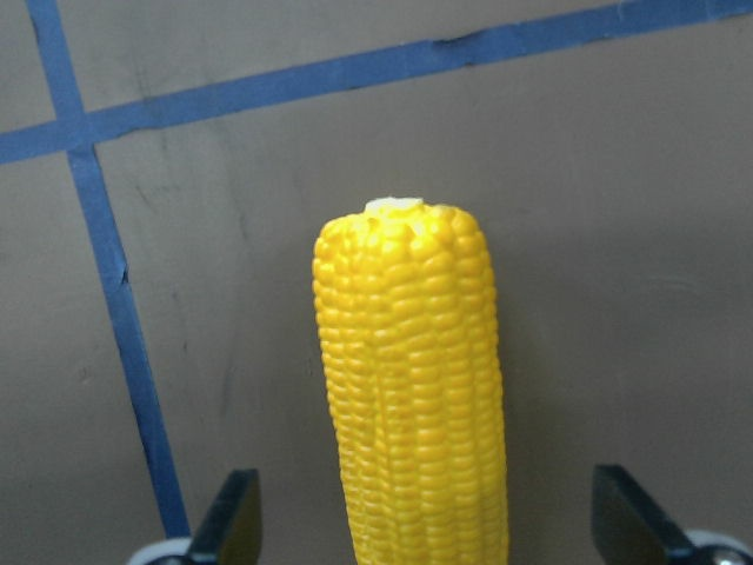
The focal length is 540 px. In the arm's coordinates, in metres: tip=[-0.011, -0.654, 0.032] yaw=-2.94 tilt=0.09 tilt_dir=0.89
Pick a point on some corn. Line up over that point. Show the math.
Corn: pixel (411, 389)
Spot straight below the gripper: (421, 479)
Offset right in the image: about -0.003 m
Offset up in the image: about 0.033 m
Image right, in the arm's axes = (cos(yaw), sin(yaw)) = (cos(-2.94), sin(-2.94)) = (-0.980, -0.200)
Image up, in the arm's axes = (-sin(yaw), cos(yaw)) = (0.200, -0.980)
Move = offset right * image right + offset up * image up = -0.003 * (-0.980, -0.200) + 0.033 * (0.200, -0.980) = (0.010, -0.032) m
Goal = tip + move = (-0.011, -0.654) + (0.010, -0.032) = (-0.001, -0.686) m
Length of the move = sqrt(0.010^2 + (-0.032)^2) = 0.034 m
Lined up before the move (within 0.02 m)? 0.034 >= 0.02, so no
